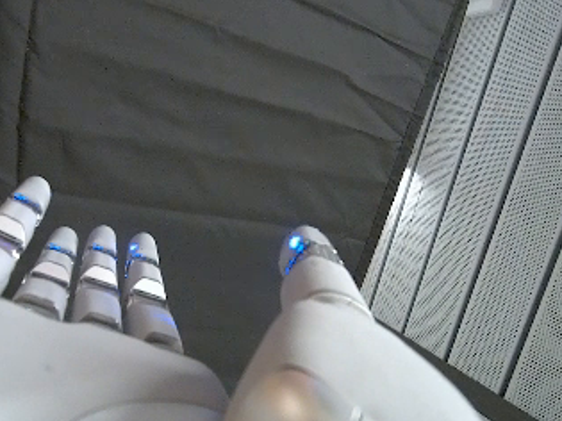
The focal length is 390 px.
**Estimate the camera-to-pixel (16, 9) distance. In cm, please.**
48 centimetres from the camera.

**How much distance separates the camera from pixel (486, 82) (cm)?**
Pixel (486, 82) sits about 173 centimetres away.

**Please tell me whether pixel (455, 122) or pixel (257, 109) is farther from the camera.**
Pixel (455, 122) is the farther one.

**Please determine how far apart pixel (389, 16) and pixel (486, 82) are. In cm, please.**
roughly 103 centimetres

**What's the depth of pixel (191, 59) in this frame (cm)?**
65 centimetres or so.

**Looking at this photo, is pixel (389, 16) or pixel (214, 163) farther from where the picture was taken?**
It would be pixel (389, 16).

